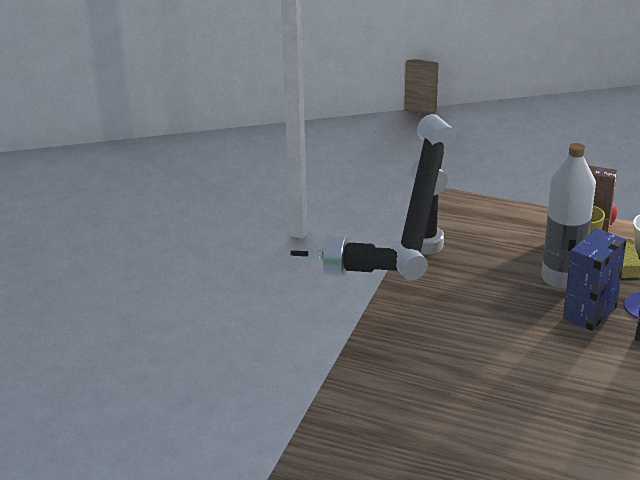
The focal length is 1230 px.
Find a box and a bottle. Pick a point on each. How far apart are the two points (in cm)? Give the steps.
Box: at (594, 278), depth ≈ 235.7 cm
Bottle: at (567, 214), depth ≈ 244.3 cm
Gap across the image ≈ 12.9 cm
Depth gap = 244.3 - 235.7 = 8.6 cm
Straight-line distance = √(gap across the image² + depth gap²) = √(12.9² + 8.6²) = 15.5 cm
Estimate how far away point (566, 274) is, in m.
2.52
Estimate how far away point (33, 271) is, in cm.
424.8
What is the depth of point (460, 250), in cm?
266.4
